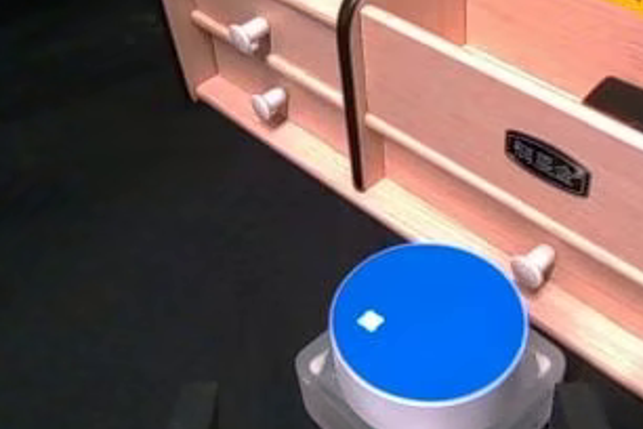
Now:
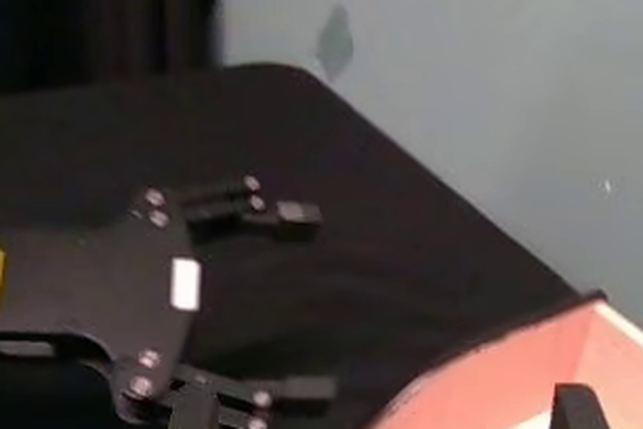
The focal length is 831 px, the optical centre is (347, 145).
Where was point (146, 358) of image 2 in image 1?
out of view
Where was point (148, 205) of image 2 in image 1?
out of view
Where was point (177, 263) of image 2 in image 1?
out of view
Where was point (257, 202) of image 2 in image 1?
out of view
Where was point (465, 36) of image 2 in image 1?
out of view
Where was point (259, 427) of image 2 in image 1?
out of view
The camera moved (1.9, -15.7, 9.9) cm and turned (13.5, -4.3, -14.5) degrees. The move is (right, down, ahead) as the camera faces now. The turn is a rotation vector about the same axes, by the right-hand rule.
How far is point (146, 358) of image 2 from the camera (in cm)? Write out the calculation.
In image 1: out of view, so can't triangulate
Depth ≈ 28.8 cm
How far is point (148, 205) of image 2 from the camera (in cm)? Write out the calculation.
In image 1: out of view, so can't triangulate
Depth ≈ 32.9 cm
